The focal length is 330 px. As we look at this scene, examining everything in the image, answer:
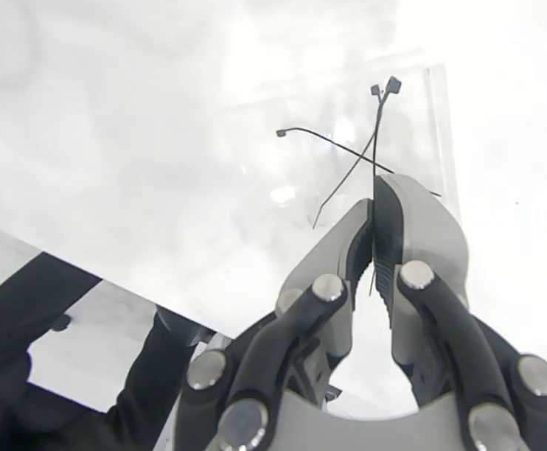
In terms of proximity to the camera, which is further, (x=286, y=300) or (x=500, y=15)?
(x=500, y=15)

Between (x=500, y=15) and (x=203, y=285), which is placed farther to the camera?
(x=203, y=285)

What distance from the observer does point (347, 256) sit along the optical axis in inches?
3.89

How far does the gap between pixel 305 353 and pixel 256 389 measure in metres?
0.014

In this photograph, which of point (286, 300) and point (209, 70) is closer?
point (286, 300)

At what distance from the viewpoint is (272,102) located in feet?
0.577

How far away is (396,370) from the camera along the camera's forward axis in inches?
10.66

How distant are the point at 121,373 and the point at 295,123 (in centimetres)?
179.5

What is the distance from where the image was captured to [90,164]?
0.234 meters

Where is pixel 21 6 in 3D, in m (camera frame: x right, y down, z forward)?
(-0.115, -0.107, 0.191)

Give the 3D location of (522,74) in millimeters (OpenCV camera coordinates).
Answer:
(116, -72, 124)

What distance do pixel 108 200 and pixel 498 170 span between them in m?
0.238

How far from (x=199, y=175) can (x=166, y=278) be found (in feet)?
0.306

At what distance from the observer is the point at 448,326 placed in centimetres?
6.9

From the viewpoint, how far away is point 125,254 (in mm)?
269

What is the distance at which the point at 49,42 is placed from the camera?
0.647 ft

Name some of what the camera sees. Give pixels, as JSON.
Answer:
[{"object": "thin black plastic zip tie", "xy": [371, 277]}]

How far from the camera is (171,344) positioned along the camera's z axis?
0.987m
